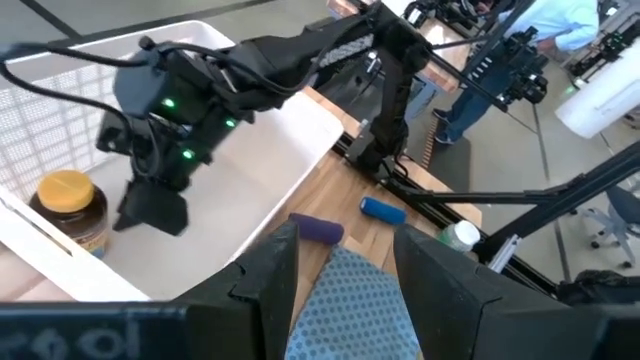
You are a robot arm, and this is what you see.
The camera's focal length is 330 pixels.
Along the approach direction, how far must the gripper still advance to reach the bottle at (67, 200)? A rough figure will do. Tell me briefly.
21 cm in the pointing direction.
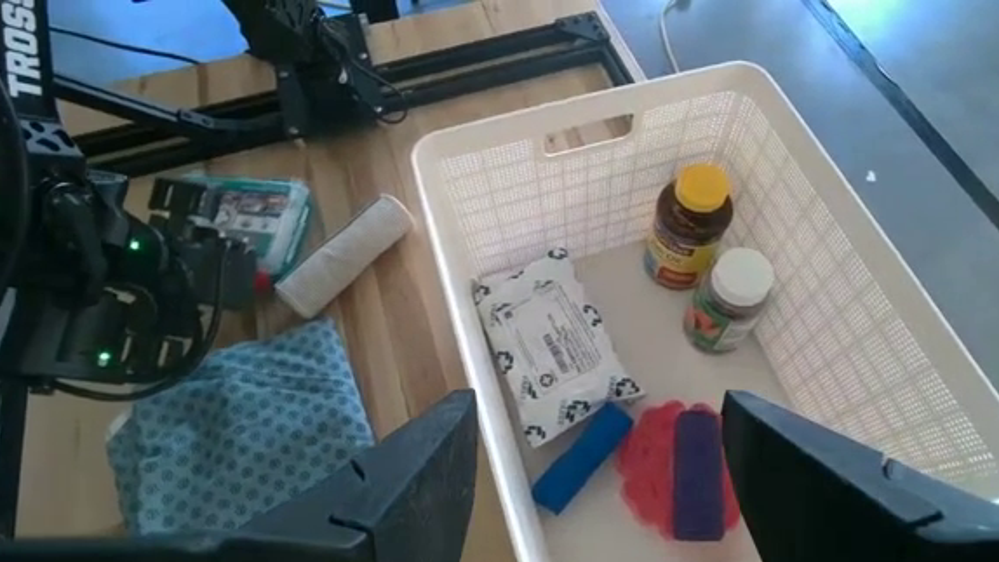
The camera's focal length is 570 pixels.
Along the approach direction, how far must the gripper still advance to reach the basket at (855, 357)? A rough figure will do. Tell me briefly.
31 cm in the pointing direction.
